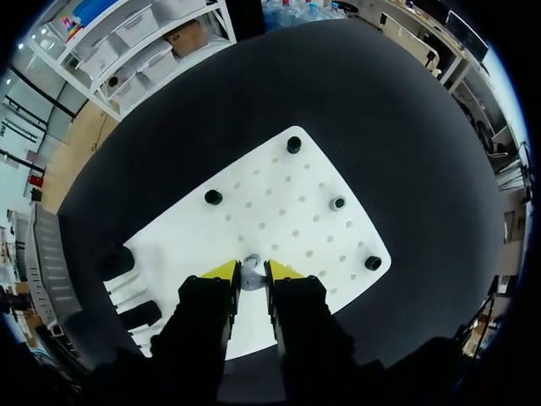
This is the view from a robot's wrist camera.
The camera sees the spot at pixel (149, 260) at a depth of 15 centimetres.
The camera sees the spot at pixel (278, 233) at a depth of 14 centimetres.
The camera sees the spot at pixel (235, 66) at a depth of 19 centimetres.
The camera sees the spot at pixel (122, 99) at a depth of 91 centimetres.
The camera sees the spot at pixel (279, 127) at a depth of 16 centimetres.
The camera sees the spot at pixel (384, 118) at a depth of 15 centimetres.
